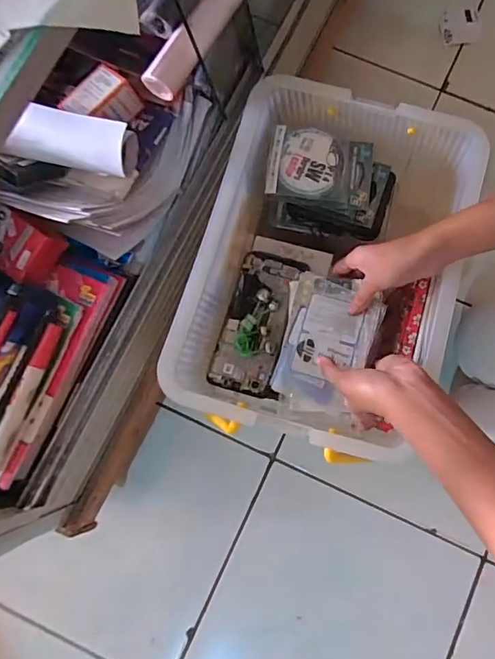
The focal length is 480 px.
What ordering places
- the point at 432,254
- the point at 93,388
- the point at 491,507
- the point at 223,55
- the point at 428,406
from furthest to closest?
the point at 93,388, the point at 223,55, the point at 432,254, the point at 428,406, the point at 491,507

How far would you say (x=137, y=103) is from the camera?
0.517m

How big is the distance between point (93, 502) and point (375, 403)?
1.264ft

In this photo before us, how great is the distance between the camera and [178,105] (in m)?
0.516

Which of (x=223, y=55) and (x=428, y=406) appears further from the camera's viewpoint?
(x=223, y=55)

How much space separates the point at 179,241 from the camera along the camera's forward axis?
55.1cm

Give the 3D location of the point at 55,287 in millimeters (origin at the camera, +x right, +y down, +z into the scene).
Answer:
(-188, -51, 548)

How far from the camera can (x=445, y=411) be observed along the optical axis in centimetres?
35.1

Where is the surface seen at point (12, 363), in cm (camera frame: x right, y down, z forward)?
(-21.1, 2.5, 51.8)

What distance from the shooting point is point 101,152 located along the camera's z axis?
48.6cm

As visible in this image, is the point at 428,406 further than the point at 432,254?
No

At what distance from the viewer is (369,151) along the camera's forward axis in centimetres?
52.7

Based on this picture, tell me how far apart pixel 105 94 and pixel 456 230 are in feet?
1.220

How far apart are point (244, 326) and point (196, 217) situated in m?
0.135

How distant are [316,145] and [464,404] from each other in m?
0.343

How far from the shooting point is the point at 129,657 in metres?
0.671

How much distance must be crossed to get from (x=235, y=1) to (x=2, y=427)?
46.8 centimetres

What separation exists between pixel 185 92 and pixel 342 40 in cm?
33.3

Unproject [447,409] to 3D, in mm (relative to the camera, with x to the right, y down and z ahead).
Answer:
(157, 58, 353)

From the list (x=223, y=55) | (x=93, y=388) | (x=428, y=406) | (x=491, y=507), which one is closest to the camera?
(x=491, y=507)

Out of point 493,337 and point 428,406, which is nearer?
point 428,406

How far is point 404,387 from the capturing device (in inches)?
14.53

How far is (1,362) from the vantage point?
0.512 m
